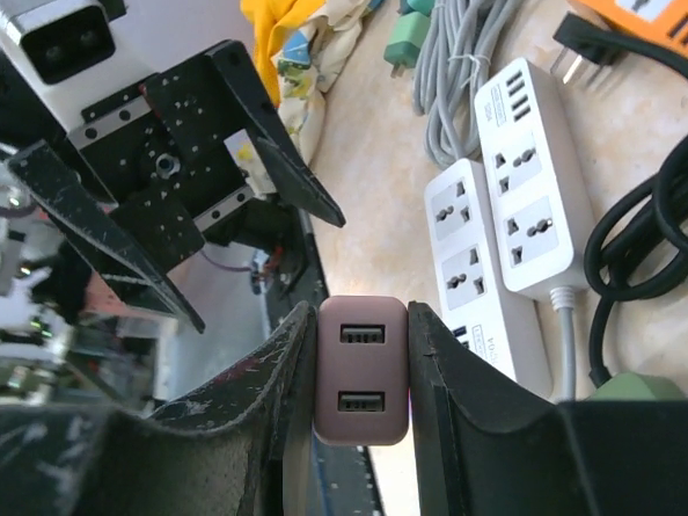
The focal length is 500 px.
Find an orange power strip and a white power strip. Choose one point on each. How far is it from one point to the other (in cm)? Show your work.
Orange power strip: pixel (663, 0), depth ≈ 24.9 cm
White power strip: pixel (540, 202), depth ≈ 28.6 cm
Difference in the image plane ≈ 11.1 cm
Depth difference = 28.6 - 24.9 = 3.7 cm
Distance = √(difference in the image plane² + depth difference²) = √(11.1² + 3.7²) = 11.7 cm
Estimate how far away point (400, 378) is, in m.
0.13
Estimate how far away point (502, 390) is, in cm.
8.2
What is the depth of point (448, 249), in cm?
33.0
